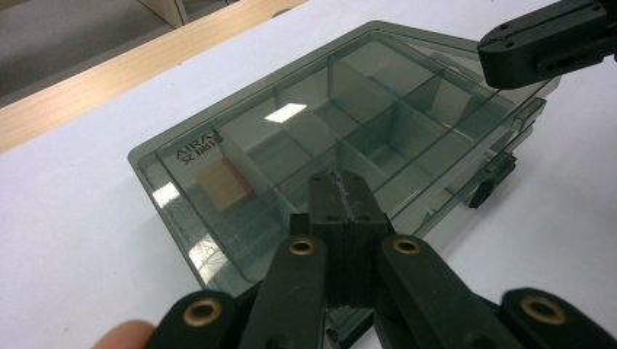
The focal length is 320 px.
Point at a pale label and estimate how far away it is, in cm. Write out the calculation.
Location: (226, 181)
Edge pixels: (211, 165), (235, 203)
Size in pixels = √((235 − 211)² + (203 − 165)²) = 45 px
Physical size ≈ 2.9 cm
Distance = focal length × physical size / size in pixels = 320 × 2.9 / 45 = 20.6 cm
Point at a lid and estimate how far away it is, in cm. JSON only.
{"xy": [364, 109], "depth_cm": 22.3}
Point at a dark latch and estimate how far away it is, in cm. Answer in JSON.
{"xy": [489, 181], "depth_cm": 17.6}
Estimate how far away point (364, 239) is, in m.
0.078
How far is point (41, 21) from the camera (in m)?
1.726
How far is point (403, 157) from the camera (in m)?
0.213
